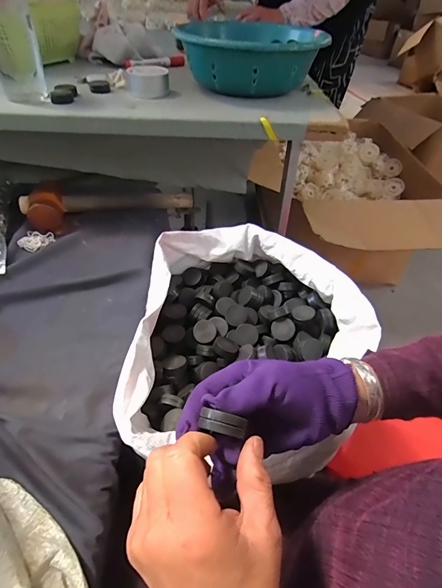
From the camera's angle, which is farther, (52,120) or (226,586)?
(52,120)

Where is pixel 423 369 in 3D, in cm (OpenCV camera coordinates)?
(18.2, 6.8, 31.1)

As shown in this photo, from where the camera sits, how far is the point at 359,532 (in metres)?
0.208

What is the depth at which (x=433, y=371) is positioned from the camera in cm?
31.0

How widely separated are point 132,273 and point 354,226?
2.093 ft

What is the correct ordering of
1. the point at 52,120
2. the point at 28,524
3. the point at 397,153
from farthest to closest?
the point at 397,153, the point at 52,120, the point at 28,524

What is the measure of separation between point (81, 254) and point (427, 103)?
173.1 centimetres

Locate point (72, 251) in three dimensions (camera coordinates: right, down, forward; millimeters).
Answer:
(-244, -69, 565)

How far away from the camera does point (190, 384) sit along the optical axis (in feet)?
1.442

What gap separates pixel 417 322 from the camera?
3.875ft

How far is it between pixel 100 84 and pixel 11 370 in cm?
49.3

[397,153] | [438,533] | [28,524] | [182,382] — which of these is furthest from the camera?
[397,153]

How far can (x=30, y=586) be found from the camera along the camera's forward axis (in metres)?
0.255

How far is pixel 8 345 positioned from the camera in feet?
1.404

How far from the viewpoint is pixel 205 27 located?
645 millimetres

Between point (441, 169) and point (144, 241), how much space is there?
1662 mm

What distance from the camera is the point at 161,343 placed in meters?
0.468

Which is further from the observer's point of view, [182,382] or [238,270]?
[238,270]

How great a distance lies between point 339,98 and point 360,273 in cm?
85.7

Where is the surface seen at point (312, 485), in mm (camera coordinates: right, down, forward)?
(112, 234, 420)

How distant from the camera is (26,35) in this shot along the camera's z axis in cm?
50.8

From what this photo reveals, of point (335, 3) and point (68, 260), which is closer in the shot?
point (68, 260)

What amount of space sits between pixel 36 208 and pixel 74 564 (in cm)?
49.8
